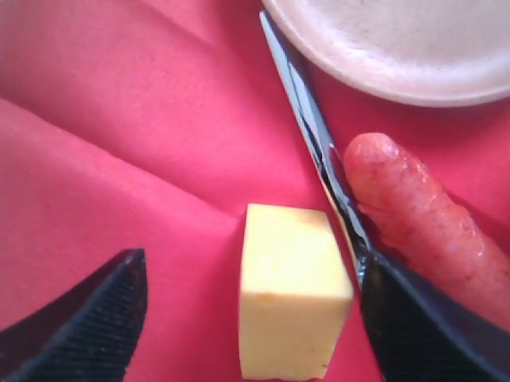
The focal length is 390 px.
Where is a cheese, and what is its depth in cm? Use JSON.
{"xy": [296, 286], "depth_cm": 11.7}
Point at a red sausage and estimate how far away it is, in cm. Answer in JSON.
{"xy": [434, 232], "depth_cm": 13.6}
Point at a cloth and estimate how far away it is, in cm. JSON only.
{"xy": [147, 123], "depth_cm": 15.7}
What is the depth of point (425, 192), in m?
0.135
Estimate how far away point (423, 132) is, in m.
0.159
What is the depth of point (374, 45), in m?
0.151
